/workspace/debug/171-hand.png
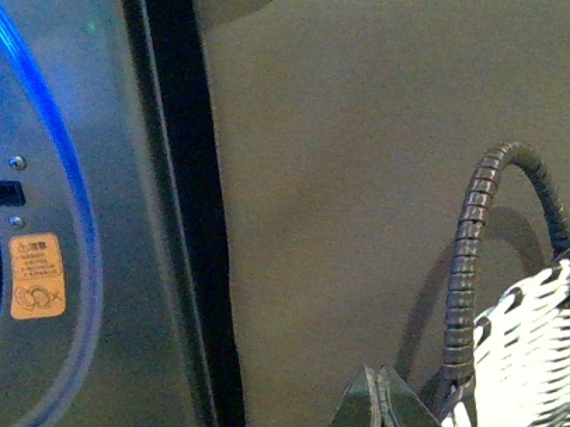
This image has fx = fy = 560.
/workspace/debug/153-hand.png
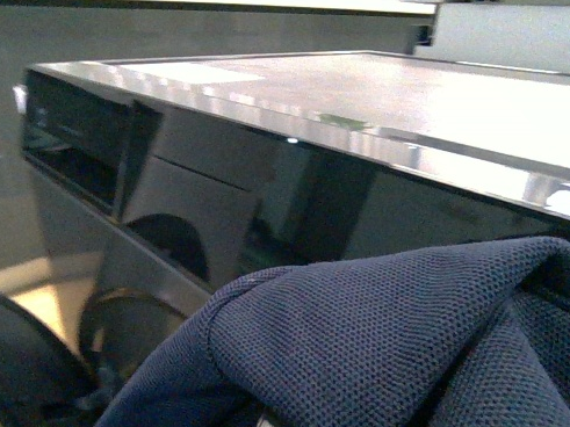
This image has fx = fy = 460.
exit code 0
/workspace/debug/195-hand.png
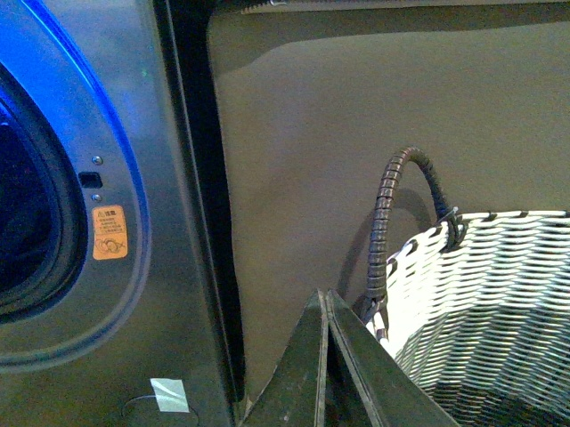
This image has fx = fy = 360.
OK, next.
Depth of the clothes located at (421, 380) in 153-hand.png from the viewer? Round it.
3 inches.
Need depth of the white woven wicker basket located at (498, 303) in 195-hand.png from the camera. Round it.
16 inches.
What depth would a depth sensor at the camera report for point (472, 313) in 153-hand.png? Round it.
3 inches.
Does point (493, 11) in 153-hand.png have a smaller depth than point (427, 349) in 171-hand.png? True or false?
False.
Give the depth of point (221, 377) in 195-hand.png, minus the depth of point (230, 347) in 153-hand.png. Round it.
15 inches.
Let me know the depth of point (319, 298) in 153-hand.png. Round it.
3 inches.
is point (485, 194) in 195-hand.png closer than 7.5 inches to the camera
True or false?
False.
